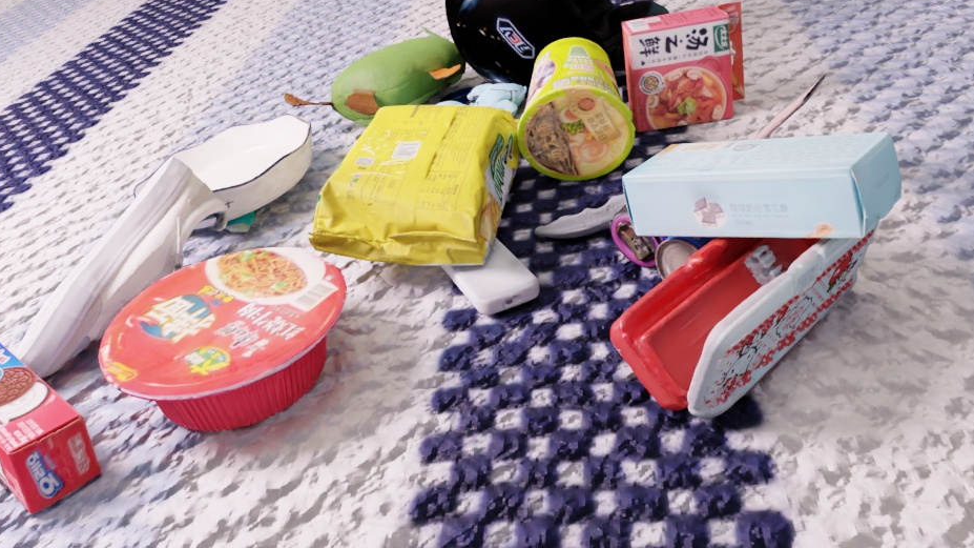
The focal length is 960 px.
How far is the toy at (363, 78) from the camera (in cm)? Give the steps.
Endpoints: (293, 106), (457, 48)
True span ≈ 21.4 cm
Span in the image = sqrt((457 - 293)^2 + (106 - 48)^2) = 174 px
Distance from the camera = focal length * true span / span in the image = 960 * 21.4 / 174 = 118.1 cm
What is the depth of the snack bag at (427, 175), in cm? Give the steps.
Endpoints: (323, 185), (511, 184)
True span ≈ 17.4 cm
Span in the image = sqrt((511 - 323)^2 + (185 - 184)^2) = 188 px
Distance from the camera = focal length * true span / span in the image = 960 * 17.4 / 188 = 88.9 cm
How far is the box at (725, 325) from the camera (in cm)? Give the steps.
Endpoints: (671, 410), (871, 232)
True span ≈ 18.1 cm
Span in the image = sqrt((871 - 671)^2 + (410 - 232)^2) = 268 px
Distance from the camera = focal length * true span / span in the image = 960 * 18.1 / 268 = 64.8 cm
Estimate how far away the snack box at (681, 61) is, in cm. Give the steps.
Endpoints: (681, 11), (681, 126)
True span ≈ 12.1 cm
Span in the image = 126 - 11 = 115 px
Distance from the camera = focal length * true span / span in the image = 960 * 12.1 / 115 = 101.0 cm
